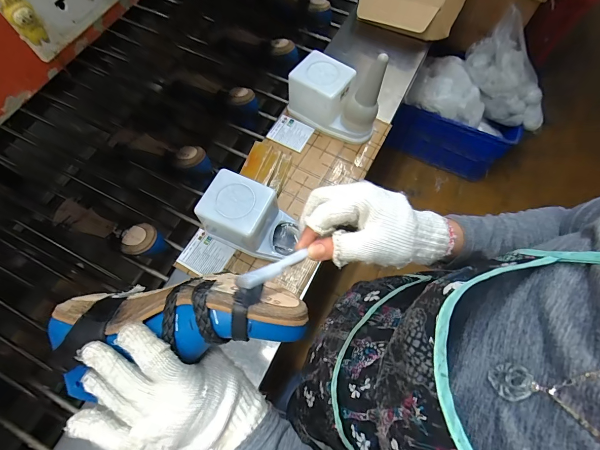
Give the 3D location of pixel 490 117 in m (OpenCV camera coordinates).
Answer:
(0.866, -0.489, 1.420)

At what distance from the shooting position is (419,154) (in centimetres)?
162.7

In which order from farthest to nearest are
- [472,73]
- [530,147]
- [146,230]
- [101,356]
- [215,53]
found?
[530,147], [472,73], [215,53], [146,230], [101,356]

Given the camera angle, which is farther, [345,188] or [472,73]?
[472,73]

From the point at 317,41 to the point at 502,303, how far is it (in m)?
0.94

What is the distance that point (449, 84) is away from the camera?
1302 mm

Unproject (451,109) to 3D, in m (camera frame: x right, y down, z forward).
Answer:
(0.639, -0.489, 1.322)

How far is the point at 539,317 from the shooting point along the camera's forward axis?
190 millimetres

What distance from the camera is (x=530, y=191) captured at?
1.74m

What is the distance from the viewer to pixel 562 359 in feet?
0.55

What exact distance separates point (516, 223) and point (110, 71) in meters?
1.11

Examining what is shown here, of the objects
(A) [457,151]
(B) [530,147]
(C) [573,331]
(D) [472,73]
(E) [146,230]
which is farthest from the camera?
(B) [530,147]

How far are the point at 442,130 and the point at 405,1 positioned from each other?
30.23 inches

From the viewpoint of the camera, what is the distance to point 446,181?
1634mm

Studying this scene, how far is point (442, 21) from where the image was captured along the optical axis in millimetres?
779

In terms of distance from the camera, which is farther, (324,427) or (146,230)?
(146,230)

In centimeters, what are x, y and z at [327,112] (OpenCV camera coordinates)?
(5.7, -23.4, 64.9)

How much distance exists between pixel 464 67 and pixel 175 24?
1.14m

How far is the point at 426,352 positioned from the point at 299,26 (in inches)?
38.64

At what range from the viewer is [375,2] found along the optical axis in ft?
2.57

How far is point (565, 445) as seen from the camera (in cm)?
14.7

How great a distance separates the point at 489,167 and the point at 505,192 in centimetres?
20.3

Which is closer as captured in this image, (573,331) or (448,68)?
(573,331)
